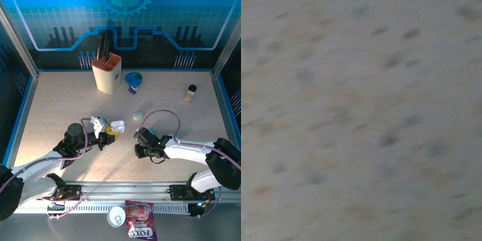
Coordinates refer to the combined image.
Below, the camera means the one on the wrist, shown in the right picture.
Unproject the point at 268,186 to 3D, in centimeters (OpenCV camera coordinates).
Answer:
(-2.1, 1.5, 10.8)

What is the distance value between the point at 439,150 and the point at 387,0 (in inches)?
1.34

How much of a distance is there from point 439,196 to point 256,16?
0.057 metres

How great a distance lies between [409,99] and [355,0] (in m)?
0.025

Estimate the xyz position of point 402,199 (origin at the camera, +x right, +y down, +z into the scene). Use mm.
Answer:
(9, 17, 104)

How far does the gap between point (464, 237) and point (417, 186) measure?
15mm

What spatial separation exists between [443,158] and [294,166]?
0.107 feet

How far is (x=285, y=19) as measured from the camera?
0.364 feet

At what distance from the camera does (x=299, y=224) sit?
10.6cm

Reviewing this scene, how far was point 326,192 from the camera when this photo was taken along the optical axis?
106mm

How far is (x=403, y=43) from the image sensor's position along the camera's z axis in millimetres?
107

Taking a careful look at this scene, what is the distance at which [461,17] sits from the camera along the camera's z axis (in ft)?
0.348

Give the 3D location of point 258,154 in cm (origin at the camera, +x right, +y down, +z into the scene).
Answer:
(-2.4, 0.8, 10.9)

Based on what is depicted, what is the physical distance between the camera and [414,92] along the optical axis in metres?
0.106

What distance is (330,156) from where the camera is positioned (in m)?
0.107

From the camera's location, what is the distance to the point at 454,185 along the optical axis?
10.3 cm

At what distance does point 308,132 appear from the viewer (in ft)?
0.354
